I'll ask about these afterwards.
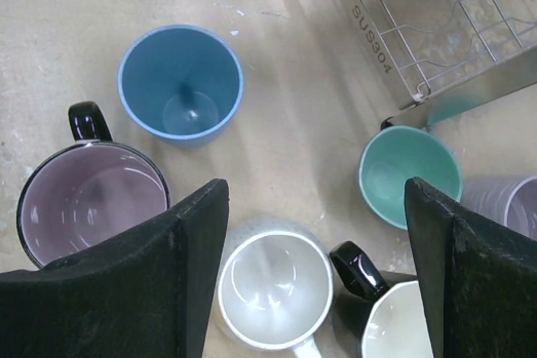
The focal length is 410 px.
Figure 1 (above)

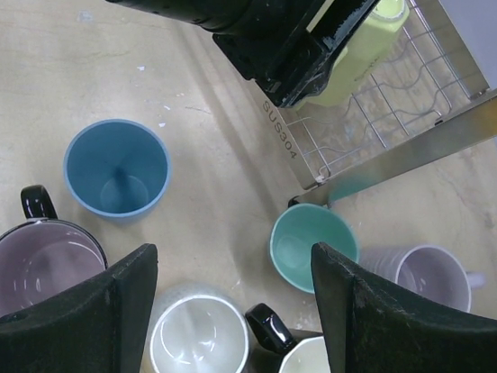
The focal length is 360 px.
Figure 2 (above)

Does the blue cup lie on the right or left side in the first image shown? left
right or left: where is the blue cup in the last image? left
